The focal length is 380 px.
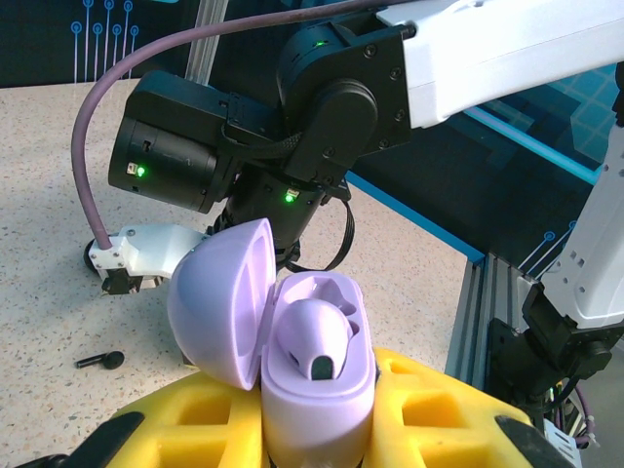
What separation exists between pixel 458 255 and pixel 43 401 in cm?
61.8

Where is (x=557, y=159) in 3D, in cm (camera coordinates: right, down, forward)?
(41.2, -12.4, 63.1)

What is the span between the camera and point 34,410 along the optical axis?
0.851 ft

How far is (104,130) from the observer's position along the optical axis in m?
0.551

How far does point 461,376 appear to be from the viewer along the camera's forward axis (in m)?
0.457

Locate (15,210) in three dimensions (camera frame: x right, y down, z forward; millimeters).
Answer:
(-301, -24, 381)

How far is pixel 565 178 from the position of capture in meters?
0.636

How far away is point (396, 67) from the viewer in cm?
18.4

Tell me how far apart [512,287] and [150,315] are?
1.959 ft

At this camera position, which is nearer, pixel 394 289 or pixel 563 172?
pixel 394 289

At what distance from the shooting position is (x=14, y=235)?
1.176 ft

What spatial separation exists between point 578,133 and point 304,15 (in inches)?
22.77

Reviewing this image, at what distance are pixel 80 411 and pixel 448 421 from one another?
294 mm

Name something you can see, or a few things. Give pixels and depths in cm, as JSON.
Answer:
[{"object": "open charging case", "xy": [341, 400], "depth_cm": 5.9}]

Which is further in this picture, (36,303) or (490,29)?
(36,303)

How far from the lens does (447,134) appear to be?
69.3cm

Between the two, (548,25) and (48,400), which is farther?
(48,400)

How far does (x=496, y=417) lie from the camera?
0.198 ft
